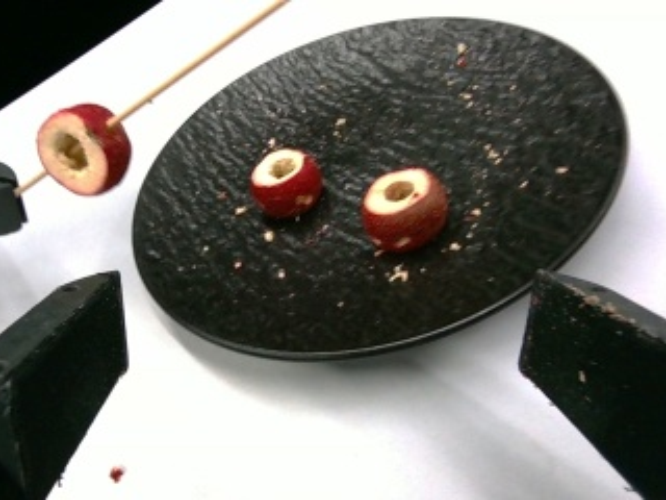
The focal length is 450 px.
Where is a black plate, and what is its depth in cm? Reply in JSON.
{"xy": [465, 98], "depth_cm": 21.0}
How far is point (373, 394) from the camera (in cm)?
15.1
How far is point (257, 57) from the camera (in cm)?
34.4
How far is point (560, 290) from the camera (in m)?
0.081
